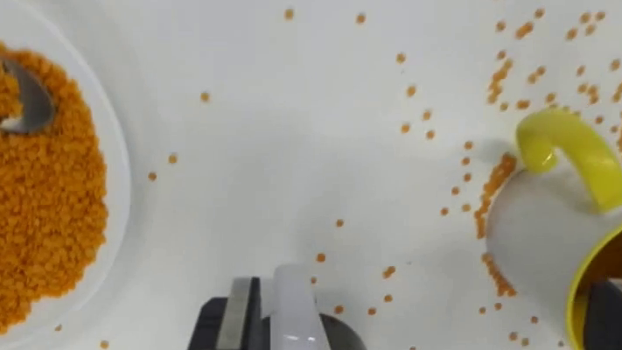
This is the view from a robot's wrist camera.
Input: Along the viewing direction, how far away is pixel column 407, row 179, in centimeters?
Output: About 31.9 cm from the camera.
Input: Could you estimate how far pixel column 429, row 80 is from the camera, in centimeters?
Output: Close to 30.8 cm.
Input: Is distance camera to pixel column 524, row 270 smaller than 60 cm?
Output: yes
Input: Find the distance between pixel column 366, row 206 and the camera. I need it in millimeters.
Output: 320 mm from the camera.
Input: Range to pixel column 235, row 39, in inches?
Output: Looks like 11.6 in.
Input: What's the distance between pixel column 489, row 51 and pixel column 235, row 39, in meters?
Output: 0.127 m
